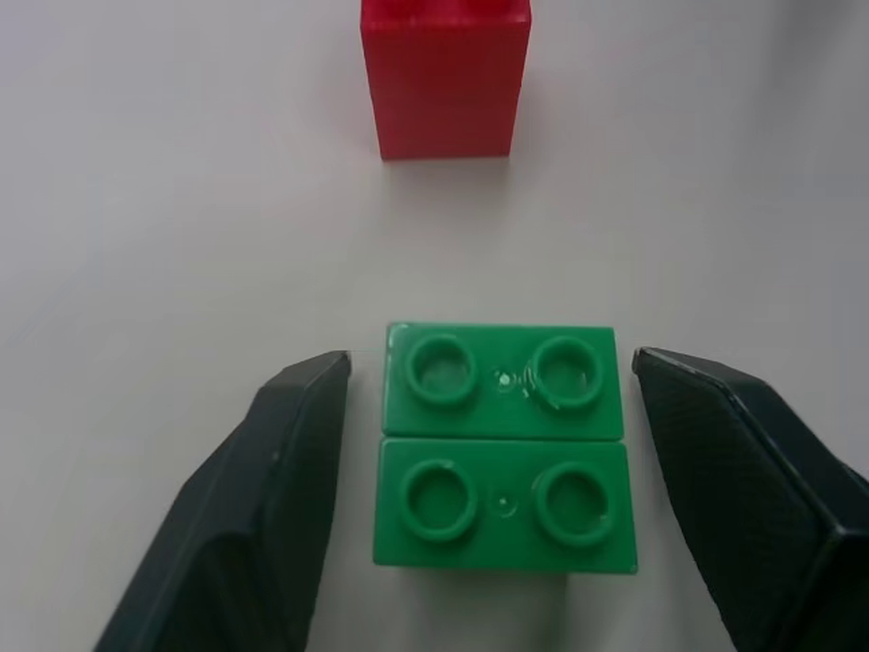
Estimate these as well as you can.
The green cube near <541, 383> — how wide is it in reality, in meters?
0.018 meters
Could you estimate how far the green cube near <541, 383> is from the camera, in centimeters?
8.3 centimeters
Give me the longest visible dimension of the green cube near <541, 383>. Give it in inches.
1.5 inches
